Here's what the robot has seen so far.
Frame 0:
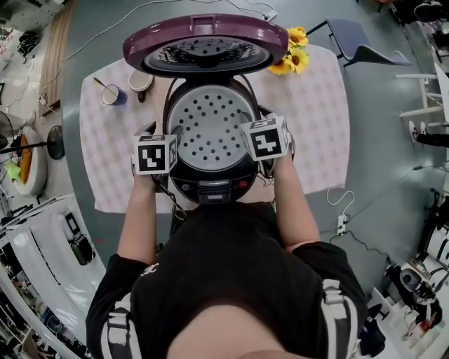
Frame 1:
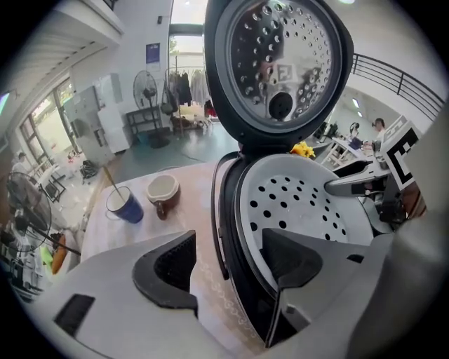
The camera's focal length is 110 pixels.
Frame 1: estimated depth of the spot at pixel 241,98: 11.7 cm.
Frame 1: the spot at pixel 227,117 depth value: 13.0 cm.
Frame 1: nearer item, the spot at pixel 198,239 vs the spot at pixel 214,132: The spot at pixel 198,239.
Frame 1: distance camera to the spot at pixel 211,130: 258.8 cm.
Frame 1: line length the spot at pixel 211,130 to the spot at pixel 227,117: 276.5 cm.
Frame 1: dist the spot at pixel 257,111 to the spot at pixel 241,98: 3.4 cm.
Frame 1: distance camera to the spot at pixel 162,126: 219.9 cm.
